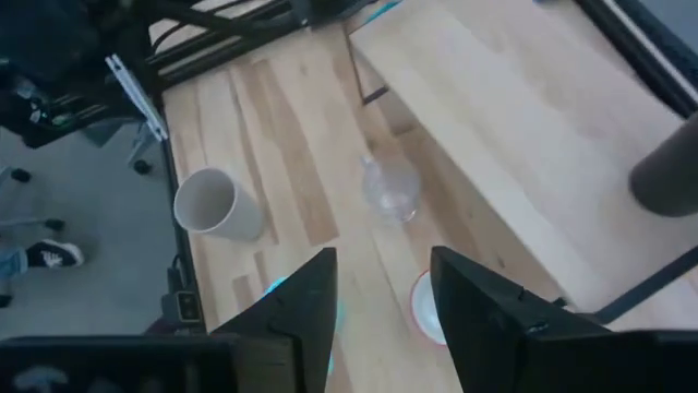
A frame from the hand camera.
Does reaching the white mug mean moving the hand left or right?
(A) right
(B) left
B

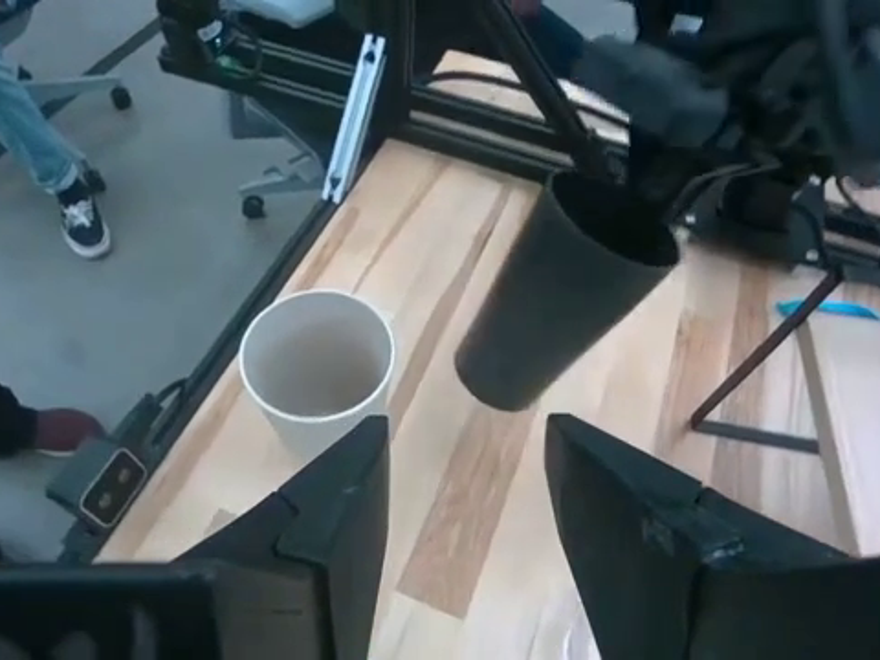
Does reaching the black cup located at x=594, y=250 mean moving the hand left or right?
(A) right
(B) left
A

